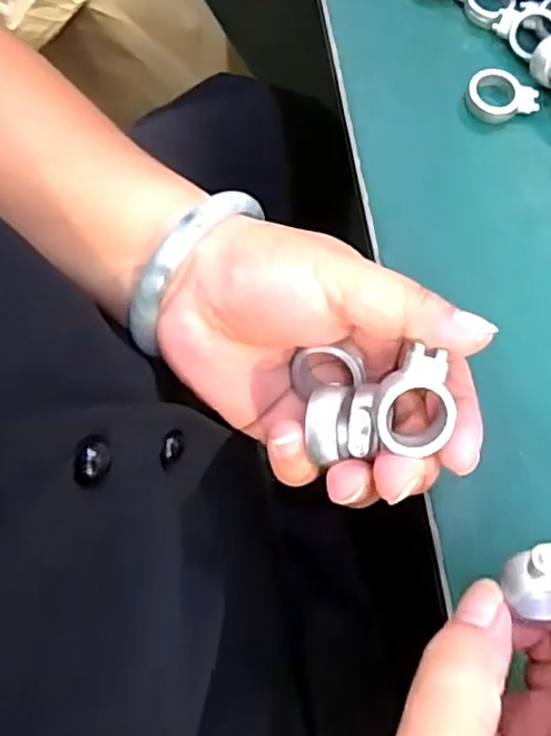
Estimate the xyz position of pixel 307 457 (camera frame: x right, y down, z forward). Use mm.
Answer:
(12, 25, 245)

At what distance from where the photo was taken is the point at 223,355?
0.254 m

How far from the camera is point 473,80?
1.014 ft

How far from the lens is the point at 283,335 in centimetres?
23.9

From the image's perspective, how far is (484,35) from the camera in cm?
32.4

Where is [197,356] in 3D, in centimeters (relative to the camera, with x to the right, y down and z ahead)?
(-2.5, -0.7, 25.4)

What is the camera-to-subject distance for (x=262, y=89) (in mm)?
534

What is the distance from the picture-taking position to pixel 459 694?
0.201 meters

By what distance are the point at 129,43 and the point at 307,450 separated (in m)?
0.499

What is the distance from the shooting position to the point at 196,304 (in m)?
0.248

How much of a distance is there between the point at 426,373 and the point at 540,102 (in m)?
0.177

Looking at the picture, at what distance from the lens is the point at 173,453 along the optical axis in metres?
0.250

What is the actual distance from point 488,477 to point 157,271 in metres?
0.148

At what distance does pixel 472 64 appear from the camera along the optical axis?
32.2 cm

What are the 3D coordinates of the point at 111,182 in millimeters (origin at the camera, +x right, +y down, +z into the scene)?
(-59, -70, 260)
